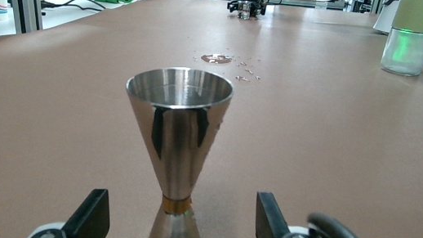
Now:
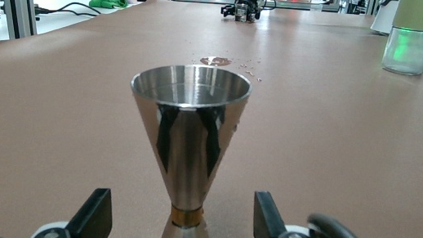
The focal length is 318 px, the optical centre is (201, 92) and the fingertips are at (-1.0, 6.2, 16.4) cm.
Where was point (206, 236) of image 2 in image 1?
[193, 224]
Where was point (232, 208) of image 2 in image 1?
[222, 201]
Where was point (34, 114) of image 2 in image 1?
[38, 109]
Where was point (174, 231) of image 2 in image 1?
[165, 218]
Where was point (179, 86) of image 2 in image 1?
[170, 87]
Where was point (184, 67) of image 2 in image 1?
[175, 70]
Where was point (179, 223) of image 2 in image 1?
[169, 212]
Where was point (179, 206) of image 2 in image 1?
[169, 196]
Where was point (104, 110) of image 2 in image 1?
[105, 105]
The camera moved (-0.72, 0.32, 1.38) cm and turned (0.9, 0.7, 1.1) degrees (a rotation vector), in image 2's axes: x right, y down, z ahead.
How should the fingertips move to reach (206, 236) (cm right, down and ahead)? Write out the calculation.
In image 1: (193, 224)
Lens distortion: small
Without the rotation = (193, 224) rotated by (-0.9, -0.7, -1.1) degrees = (192, 230)
Disparity in x = 192 - 206 = -14 px
Pixels from centre = 192 - 201 = -9 px
Depth = (focal length * move right - pixels from centre * move ahead) / disparity = (318 * (-0.72) - (-9) * 1.38) / (-14) = (-228.96 - (-12.42)) / (-14) = -216.54 / (-14) = 15.5 cm
Right of the camera = (x - centre x) * depth / focal length = (206 - 201) * 15.5 / 318 = 0.2 cm
Down from the camera = (y - centre y) * depth / focal length = (236 - 92) * 15.5 / 318 = 7.0 cm
From the fingertips = (right, down, depth) - fingertips = (0.2, 7.0, 15.5) - (-1.0, 6.2, 16.4) = (1.2, 0.8, -0.9) cm
Would the fingertips close on that exact spot? yes
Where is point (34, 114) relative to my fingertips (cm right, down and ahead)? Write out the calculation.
In image 1: (38, 109)
Lens distortion: small
Without the rotation = (38, 109) rotated by (-0.9, -0.7, -1.1) degrees = (33, 117)
Disparity in y = 117 - 114 = 3 px, too small to triangulate
Depth by eye ≈ 35.4 cm
Right of the camera ≈ -18.8 cm
Down from the camera ≈ 2.5 cm
From the fingertips = (right, down, depth) - fingertips = (-18.8, 2.5, 35.4) - (-1.0, 6.2, 16.4) = (-17.8, -3.7, 19.0) cm
Would the fingertips close on that exact spot? no
